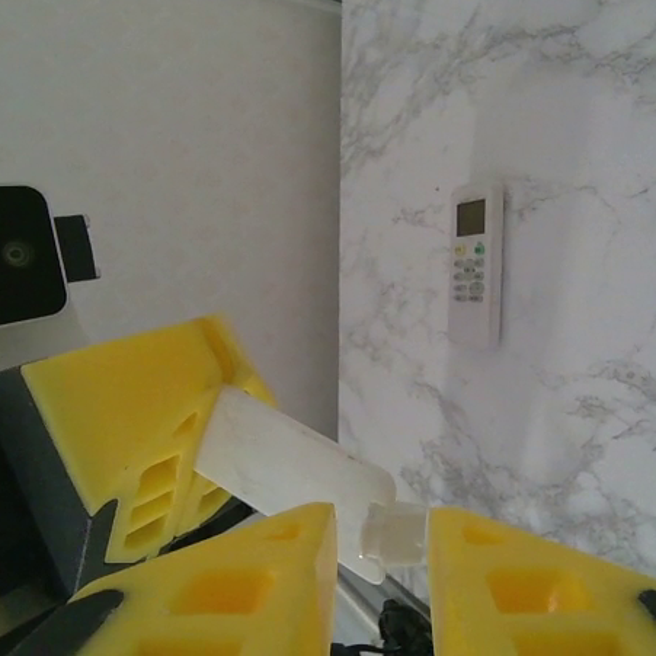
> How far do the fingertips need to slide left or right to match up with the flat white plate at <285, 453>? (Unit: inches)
left 0.7
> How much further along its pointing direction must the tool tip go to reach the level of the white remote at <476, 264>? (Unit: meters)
0.354
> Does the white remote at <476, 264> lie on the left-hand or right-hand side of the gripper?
right
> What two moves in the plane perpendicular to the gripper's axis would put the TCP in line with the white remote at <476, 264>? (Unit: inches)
right 2.8 and down 3.2
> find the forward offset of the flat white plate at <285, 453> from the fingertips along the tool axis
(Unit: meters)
0.019
